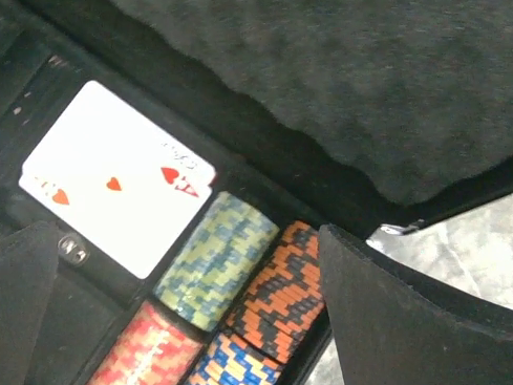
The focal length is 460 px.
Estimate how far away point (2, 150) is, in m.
0.265
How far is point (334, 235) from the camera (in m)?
0.131
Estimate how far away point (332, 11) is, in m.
0.185
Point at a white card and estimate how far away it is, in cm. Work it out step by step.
Position in the image: (111, 173)
Edge pixels: (53, 128), (183, 228)
Apparent span = √((183 - 53)² + (228 - 128)²) = 164 px
Actual span ≈ 9.2 cm
Distance = focal length · actual span / apparent span = 460 · 9.2 / 164 = 25.8 cm
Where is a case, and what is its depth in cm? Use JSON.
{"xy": [378, 104], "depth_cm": 20.8}
